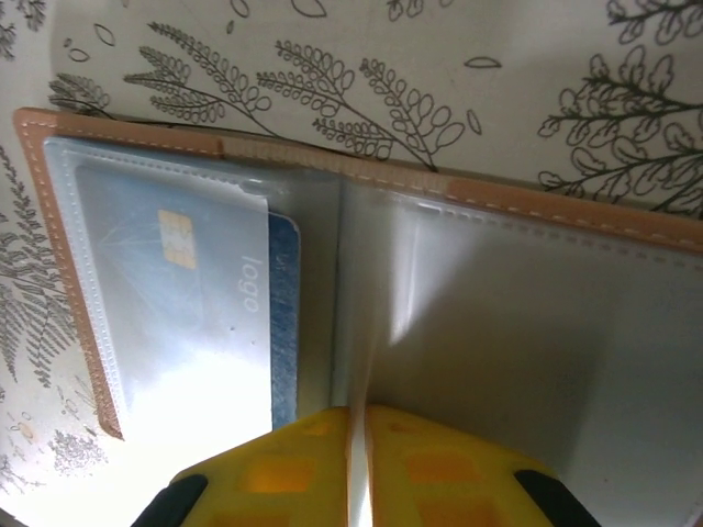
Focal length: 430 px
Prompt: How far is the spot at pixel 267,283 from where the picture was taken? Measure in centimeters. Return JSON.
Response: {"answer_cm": 7.6}

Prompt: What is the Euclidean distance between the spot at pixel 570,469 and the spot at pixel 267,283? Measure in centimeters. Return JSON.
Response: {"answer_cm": 6.5}

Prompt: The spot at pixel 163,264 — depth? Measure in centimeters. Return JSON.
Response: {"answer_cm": 8.7}

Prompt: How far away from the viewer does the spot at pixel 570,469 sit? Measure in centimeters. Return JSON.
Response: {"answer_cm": 7.8}

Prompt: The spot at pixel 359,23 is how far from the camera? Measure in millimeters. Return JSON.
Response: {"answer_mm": 65}

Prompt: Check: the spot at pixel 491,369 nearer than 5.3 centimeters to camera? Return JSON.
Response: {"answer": false}

